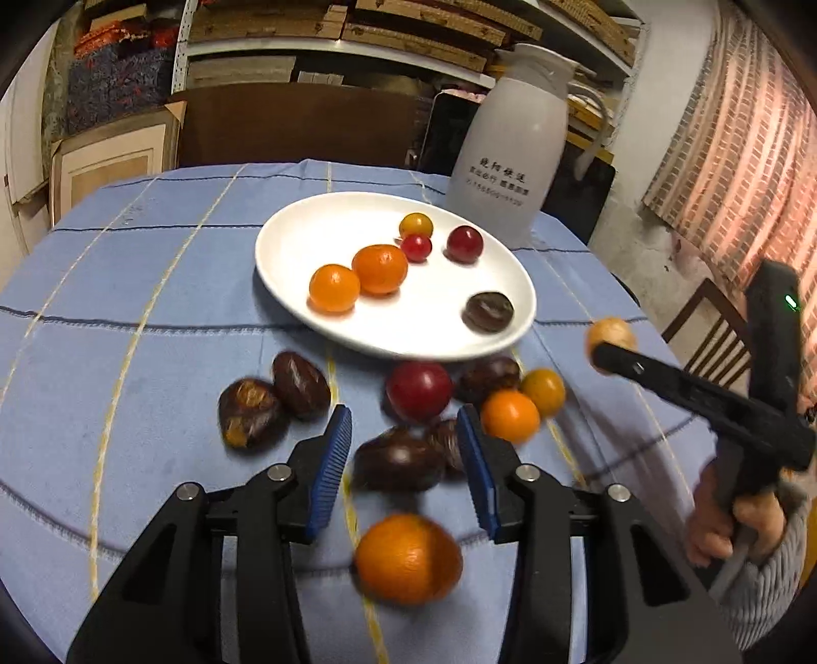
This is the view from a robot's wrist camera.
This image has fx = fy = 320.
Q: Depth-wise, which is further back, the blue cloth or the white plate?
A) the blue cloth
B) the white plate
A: B) the white plate
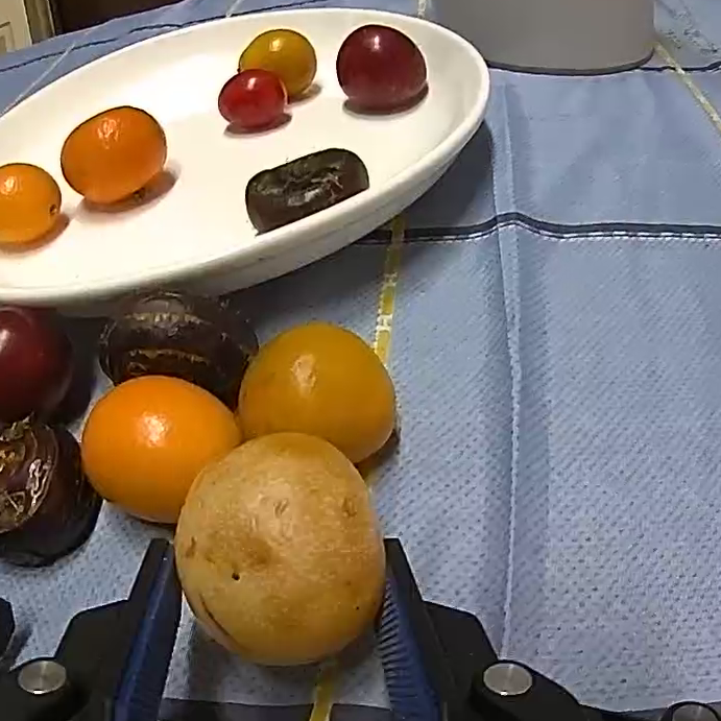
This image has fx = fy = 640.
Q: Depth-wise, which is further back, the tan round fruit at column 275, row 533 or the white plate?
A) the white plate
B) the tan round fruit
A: A) the white plate
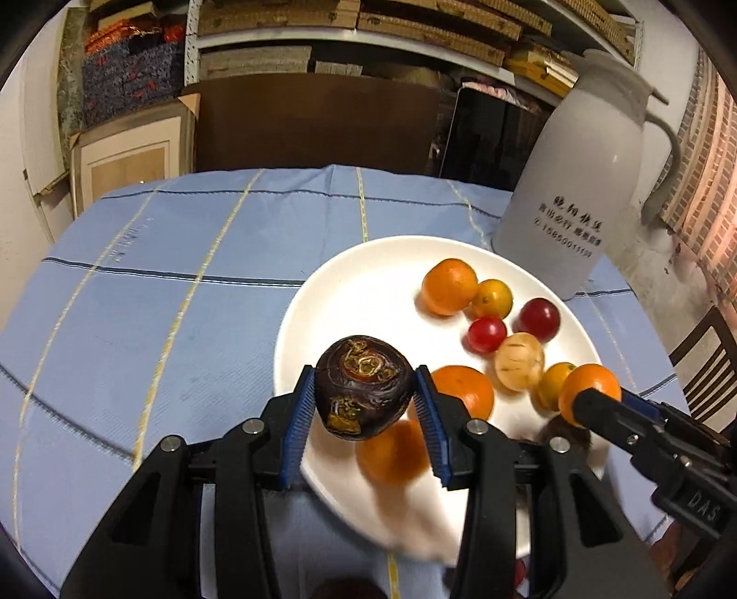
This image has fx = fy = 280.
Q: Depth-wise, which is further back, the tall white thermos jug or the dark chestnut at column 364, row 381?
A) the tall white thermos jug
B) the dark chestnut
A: A) the tall white thermos jug
